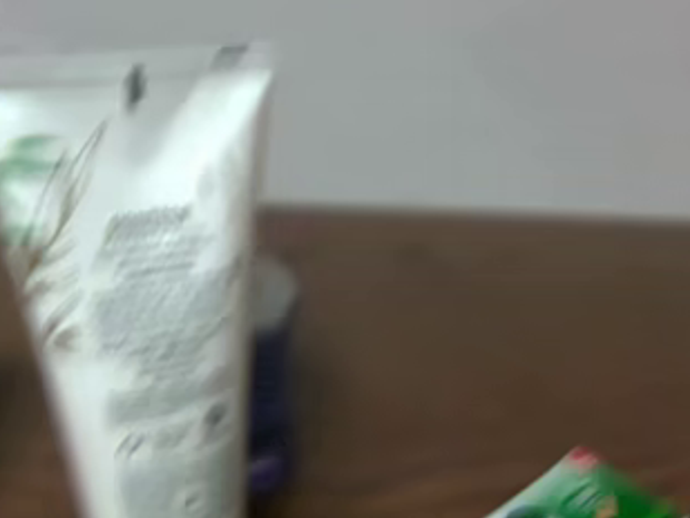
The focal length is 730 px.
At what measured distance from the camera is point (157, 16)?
0.541 metres

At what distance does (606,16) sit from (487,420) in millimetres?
339

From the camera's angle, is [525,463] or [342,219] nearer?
[525,463]

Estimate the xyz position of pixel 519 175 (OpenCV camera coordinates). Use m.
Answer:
(0.146, -0.069, 0.615)

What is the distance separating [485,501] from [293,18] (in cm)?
37.5

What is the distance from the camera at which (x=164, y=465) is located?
0.209 meters

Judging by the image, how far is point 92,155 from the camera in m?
0.175

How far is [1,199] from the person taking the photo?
17.2cm

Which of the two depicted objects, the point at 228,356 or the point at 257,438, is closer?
the point at 228,356

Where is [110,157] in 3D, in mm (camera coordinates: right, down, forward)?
(-58, -25, 177)

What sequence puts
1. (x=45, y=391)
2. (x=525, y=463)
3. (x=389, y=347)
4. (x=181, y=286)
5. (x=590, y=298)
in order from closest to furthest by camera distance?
1. (x=181, y=286)
2. (x=525, y=463)
3. (x=45, y=391)
4. (x=389, y=347)
5. (x=590, y=298)

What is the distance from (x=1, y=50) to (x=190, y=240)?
447mm

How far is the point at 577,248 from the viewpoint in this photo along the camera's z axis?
1.907 feet

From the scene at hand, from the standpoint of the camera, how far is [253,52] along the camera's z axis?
0.558m

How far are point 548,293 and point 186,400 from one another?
36.3 centimetres

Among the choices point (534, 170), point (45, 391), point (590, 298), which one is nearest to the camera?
point (45, 391)

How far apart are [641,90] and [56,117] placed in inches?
20.56

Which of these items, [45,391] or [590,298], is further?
[590,298]

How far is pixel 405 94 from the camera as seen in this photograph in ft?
1.895

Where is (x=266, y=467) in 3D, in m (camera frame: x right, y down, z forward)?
(-0.035, 0.095, 0.323)

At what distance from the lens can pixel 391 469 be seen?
1.144 feet

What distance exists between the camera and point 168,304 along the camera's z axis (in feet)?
0.635

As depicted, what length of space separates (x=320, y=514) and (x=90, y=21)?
0.407 metres
